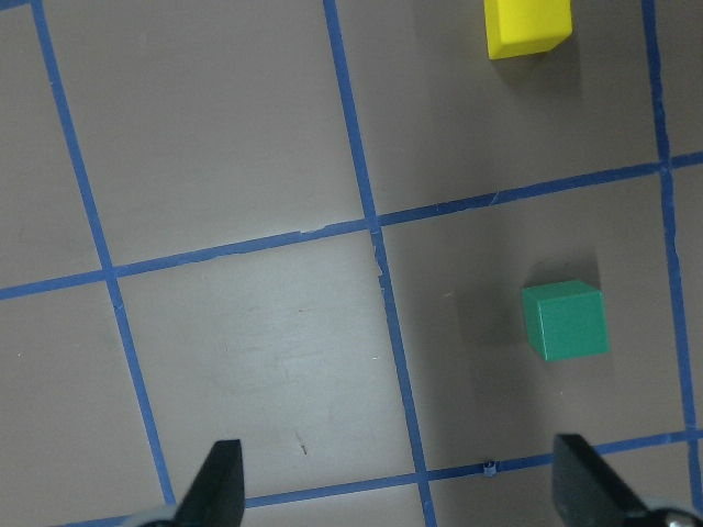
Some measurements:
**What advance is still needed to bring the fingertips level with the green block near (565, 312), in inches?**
9.0

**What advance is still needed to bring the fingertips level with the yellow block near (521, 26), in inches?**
8.7

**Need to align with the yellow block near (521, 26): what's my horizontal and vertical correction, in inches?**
4.0 right and 7.9 up

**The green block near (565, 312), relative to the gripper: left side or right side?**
right

